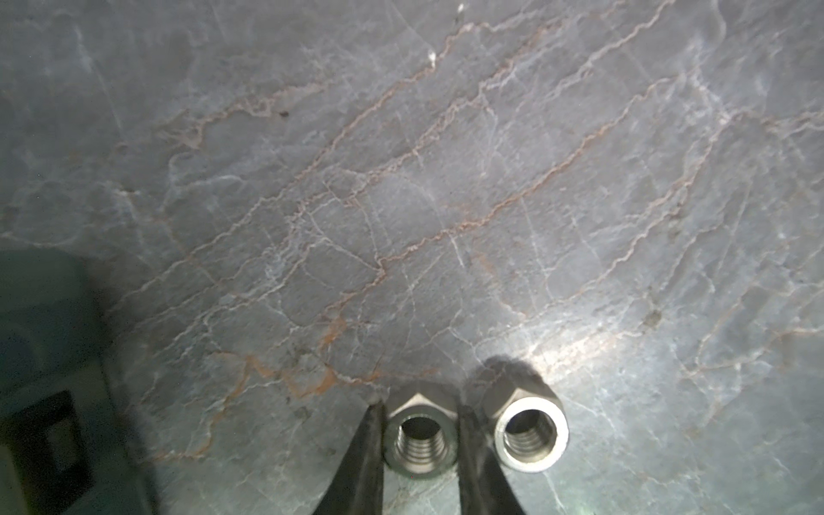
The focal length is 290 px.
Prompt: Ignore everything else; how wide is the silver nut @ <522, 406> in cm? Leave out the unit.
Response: 2.3

